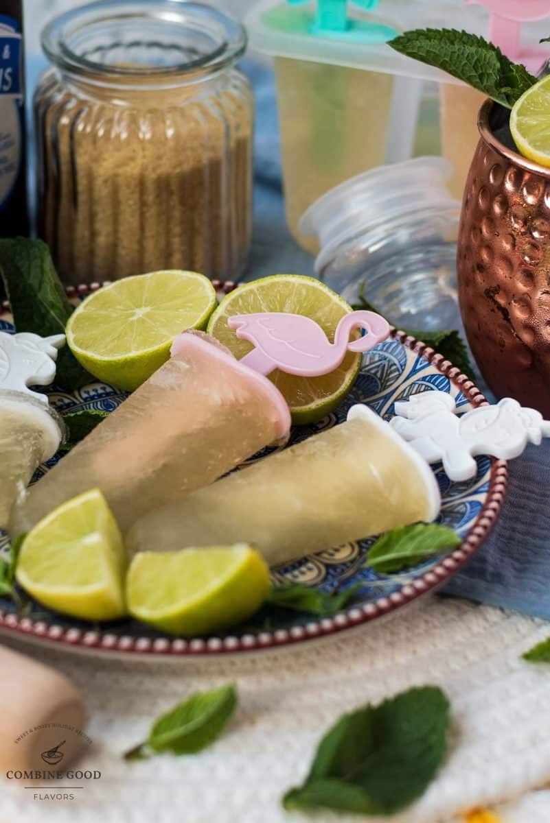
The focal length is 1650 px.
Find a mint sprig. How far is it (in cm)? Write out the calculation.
Location: (377, 756)
Edges: (288, 808), (449, 708)
Size in the image = sqrt((449 - 288)**2 + (808 - 708)**2) = 190 px
Physical size ~ 5.6 cm
Depth = focal length * physical size / size in the image = 1650 * 5.6 / 190 = 48.6 cm
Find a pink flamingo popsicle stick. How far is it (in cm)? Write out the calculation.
Location: (305, 341)
Edges: (237, 336), (387, 336)
Size in the image = 387 - 237 = 150 px
Physical size ~ 5.4 cm
Depth = focal length * physical size / size in the image = 1650 * 5.4 / 150 = 59.4 cm
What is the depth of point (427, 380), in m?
0.61
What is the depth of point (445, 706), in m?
0.50
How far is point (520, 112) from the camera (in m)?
0.57
